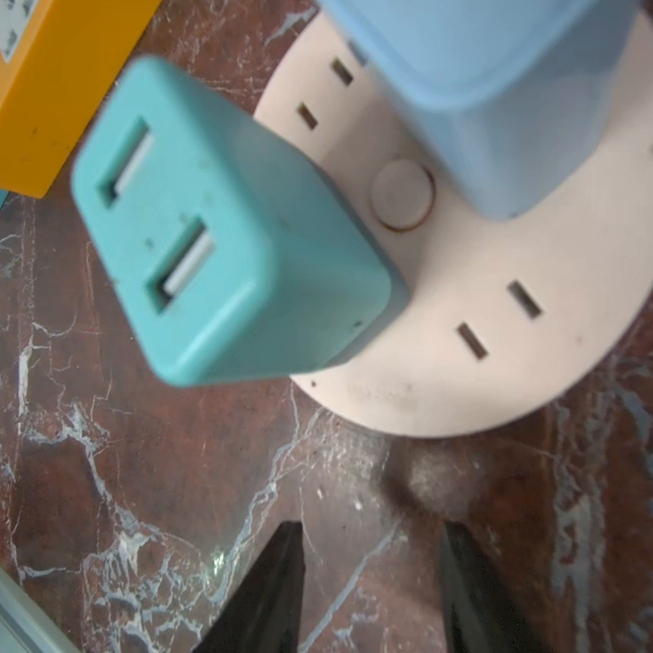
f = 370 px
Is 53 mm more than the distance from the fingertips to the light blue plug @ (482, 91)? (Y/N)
N

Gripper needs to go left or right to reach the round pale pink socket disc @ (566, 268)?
Right for the round pale pink socket disc @ (566, 268).

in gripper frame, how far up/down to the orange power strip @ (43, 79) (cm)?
The up/down move of the end effector in its own frame that lines it up with the orange power strip @ (43, 79) is 11 cm up.

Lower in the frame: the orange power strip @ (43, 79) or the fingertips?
In the frame, the fingertips appear lower than the orange power strip @ (43, 79).

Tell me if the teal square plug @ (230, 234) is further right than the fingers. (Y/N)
N

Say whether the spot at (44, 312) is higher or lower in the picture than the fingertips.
In the picture, the spot at (44, 312) appears higher than the fingertips.

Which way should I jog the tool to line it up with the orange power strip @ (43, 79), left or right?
My answer: left.

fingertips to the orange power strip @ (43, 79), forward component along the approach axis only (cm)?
It's 12 cm.

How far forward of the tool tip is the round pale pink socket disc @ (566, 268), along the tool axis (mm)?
The round pale pink socket disc @ (566, 268) is 8 mm ahead.

